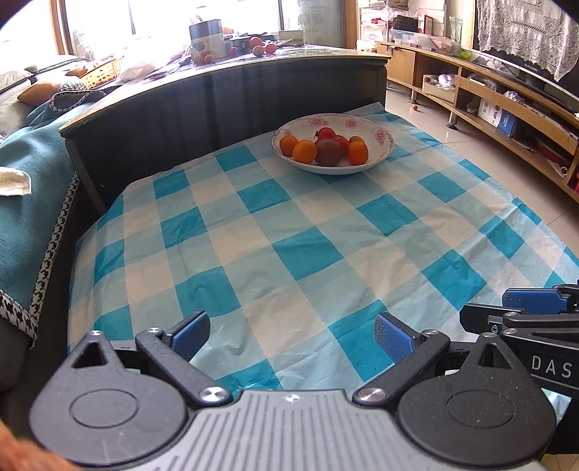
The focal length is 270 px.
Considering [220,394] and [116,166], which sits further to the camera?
[116,166]

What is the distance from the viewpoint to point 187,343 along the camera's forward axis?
0.363ft

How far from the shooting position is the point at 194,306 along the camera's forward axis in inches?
9.53

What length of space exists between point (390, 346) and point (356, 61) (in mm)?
504

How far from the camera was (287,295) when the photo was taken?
24.6 cm

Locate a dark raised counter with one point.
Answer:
(224, 97)

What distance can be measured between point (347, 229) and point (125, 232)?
0.289 metres

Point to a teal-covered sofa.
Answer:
(32, 203)

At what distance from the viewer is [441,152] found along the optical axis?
1.285ft

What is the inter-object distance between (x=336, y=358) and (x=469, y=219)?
0.244 metres

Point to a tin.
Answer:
[206, 40]

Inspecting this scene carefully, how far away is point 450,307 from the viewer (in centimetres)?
21.8

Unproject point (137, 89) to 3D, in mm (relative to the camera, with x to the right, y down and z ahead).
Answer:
(-295, -310, 385)

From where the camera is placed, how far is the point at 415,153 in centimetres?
39.1

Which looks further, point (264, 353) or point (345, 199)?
point (345, 199)

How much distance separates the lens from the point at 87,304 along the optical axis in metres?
0.254

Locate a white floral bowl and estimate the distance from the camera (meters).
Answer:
(383,142), 0.375 meters

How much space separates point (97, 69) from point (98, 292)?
1335mm

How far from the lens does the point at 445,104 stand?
1088mm

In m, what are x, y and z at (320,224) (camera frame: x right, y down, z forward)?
(0.033, -0.030, 0.304)

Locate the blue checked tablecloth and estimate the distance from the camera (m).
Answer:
(290, 235), 0.296 m

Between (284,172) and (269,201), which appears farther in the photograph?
(284,172)
